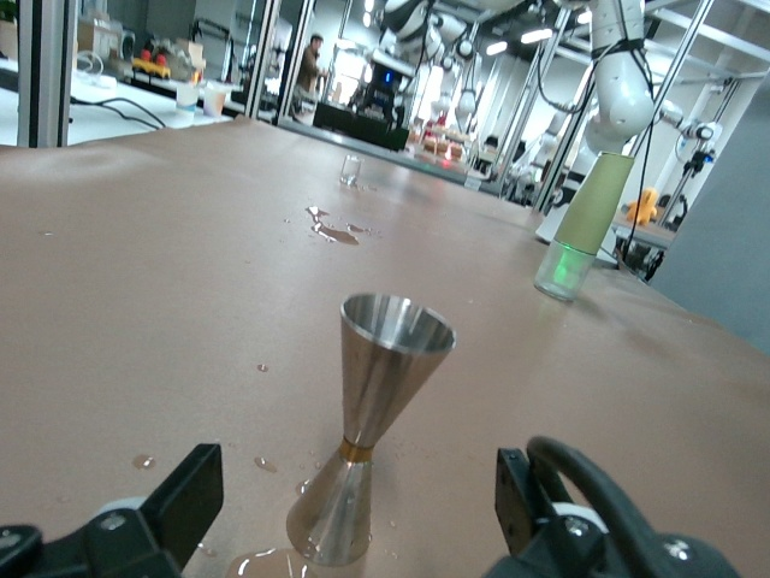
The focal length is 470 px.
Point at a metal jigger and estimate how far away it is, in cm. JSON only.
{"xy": [372, 428], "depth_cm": 18.7}
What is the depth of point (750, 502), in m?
0.364
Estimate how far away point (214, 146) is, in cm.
104.9
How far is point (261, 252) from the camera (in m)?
0.538
